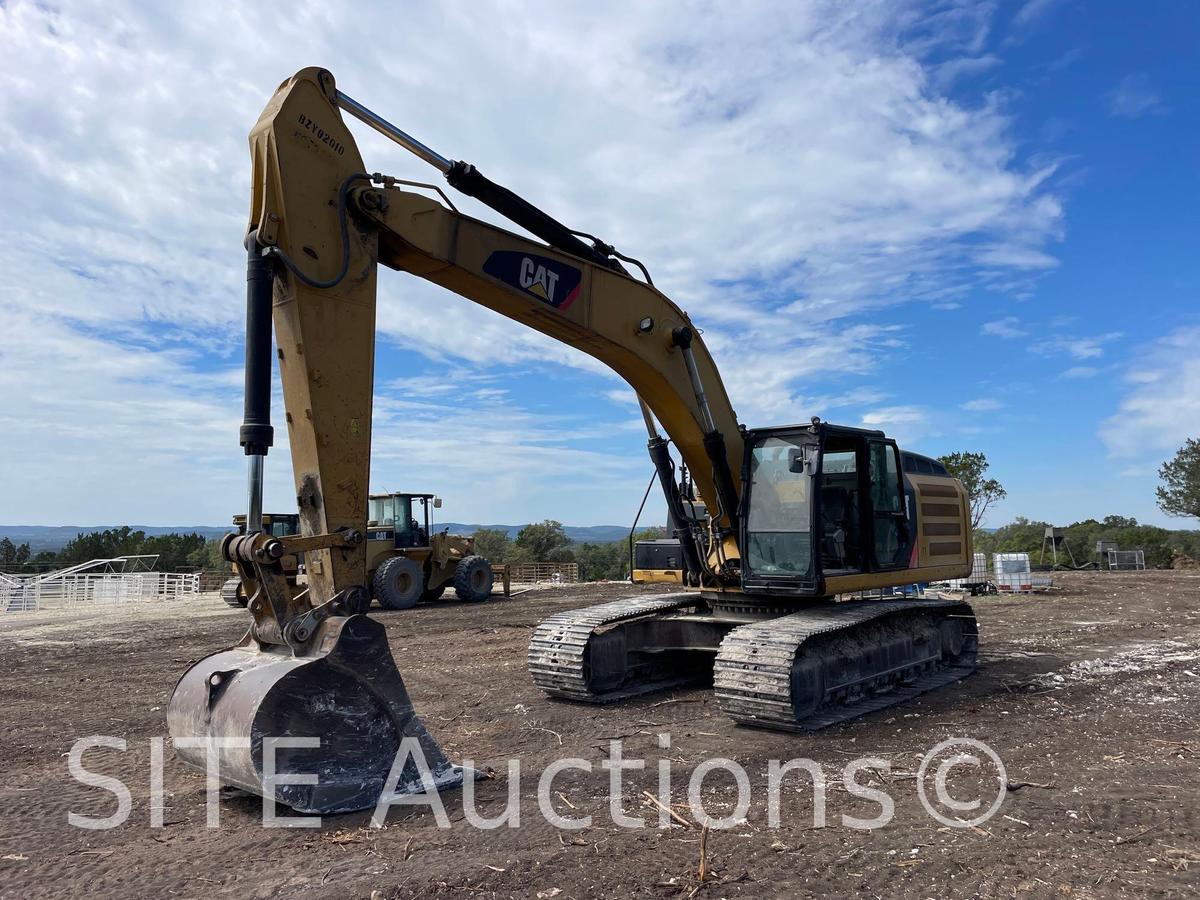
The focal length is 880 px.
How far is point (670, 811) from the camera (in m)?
4.988
